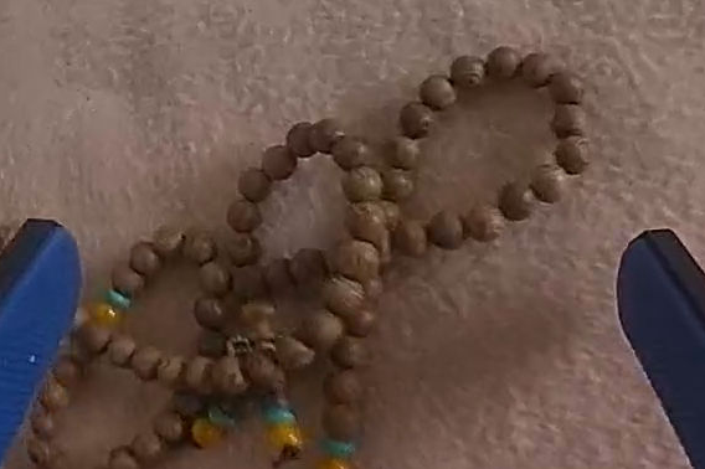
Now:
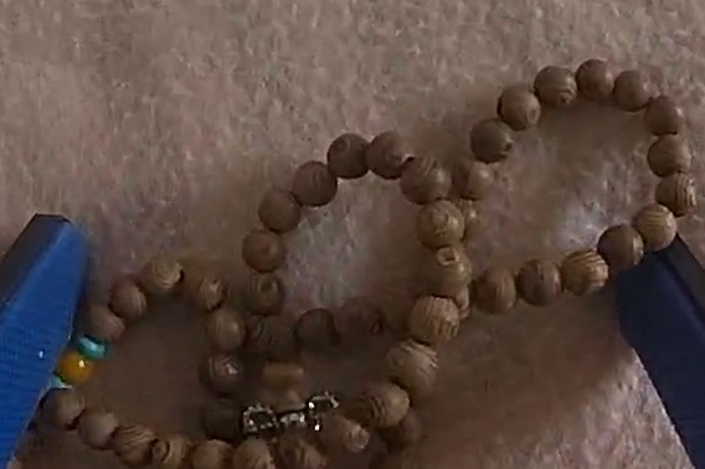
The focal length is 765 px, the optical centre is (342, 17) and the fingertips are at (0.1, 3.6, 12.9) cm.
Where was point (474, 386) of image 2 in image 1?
[410, 320]
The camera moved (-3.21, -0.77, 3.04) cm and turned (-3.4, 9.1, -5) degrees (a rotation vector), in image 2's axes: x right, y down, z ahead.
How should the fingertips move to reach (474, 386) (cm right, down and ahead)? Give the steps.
In image 1: (410, 320)
Lens distortion: large, but it has little effect on this depth
With the camera's turn undone = (410, 320) rotated by (3.4, -9.1, 5) degrees = (264, 268)
Shift in x = 264 - 474 = -210 px
Pixels from centre = 264 - 342 = -78 px
Depth = (focal length * move right - pixels from centre * move ahead) / shift = (765 * (-3.21) - (-78) * 3.04) / (-210) = (-2455.65 - (-237.12)) / (-210) = -2218.53 / (-210) = 10.6 cm
Right of the camera: about 2.0 cm
Down from the camera: about 5.6 cm
Offset = (right, down, depth) - fingertips = (2.0, 5.6, 10.6) - (0.1, 3.6, 12.9) = (1.9, 2.0, -2.3) cm
Between the fingers? maybe
